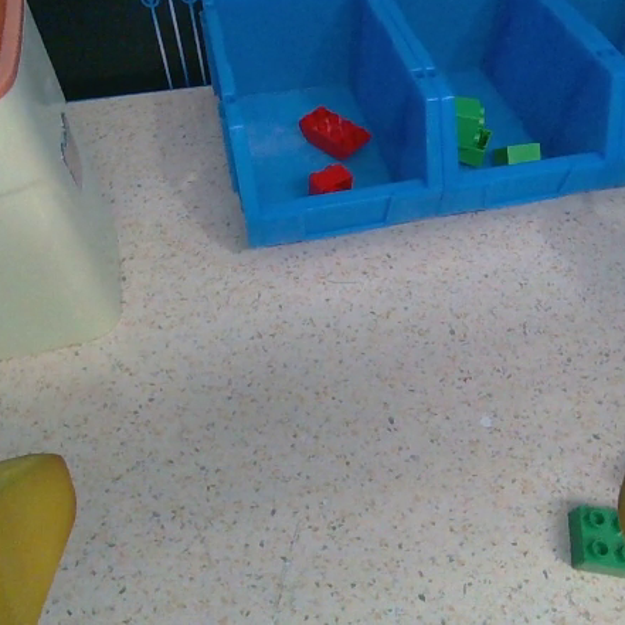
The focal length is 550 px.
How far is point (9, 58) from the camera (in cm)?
25.9
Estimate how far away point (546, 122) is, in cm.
51.3
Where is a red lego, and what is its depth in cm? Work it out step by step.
Location: (330, 132)
Opposite edges: (323, 149), (342, 117)
Apparent span = √((342 − 323)² + (149 − 117)²) = 37 px
Real span ≈ 3.5 cm
Distance from the camera = focal length × real span / apparent span = 550 × 3.5 / 37 = 52.0 cm
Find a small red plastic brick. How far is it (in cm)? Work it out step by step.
Location: (333, 179)
Opposite edges: (309, 182), (350, 175)
Apparent span = √((350 − 309)² + (182 − 175)²) = 42 px
Real span ≈ 3.4 cm
Distance from the camera = focal length × real span / apparent span = 550 × 3.4 / 42 = 44.5 cm
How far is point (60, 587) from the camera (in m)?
0.305
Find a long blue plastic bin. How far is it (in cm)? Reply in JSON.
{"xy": [544, 37], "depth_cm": 49.4}
